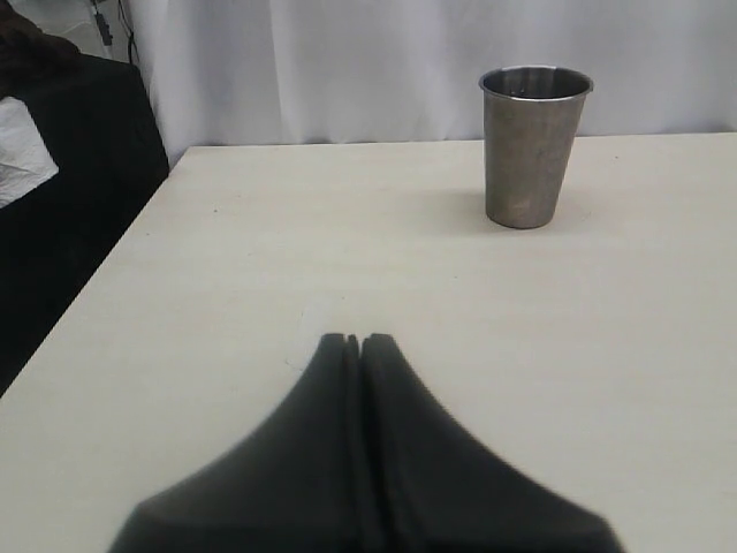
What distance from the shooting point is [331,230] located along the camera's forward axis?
523 millimetres

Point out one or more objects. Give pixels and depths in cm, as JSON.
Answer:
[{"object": "cup", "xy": [532, 144], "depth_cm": 45.6}]

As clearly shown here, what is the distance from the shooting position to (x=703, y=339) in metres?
0.382

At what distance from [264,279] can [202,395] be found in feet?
0.411

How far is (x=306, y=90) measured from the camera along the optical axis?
0.654 m

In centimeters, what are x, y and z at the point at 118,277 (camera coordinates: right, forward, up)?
(-20.8, 47.8, -2.2)

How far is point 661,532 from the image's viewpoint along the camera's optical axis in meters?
0.273

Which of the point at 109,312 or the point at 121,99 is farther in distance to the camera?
the point at 121,99

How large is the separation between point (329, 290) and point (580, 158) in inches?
13.61

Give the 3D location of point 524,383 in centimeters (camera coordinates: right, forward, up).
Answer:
(9.9, 35.6, -8.3)

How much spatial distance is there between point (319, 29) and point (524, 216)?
30.4cm

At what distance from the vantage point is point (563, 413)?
33.5 centimetres

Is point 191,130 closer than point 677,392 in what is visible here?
No

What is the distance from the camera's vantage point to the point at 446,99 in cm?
65.5

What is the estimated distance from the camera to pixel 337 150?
677 mm

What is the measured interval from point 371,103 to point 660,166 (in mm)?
319

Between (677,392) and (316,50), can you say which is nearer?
(677,392)

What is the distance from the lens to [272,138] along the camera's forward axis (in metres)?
0.691
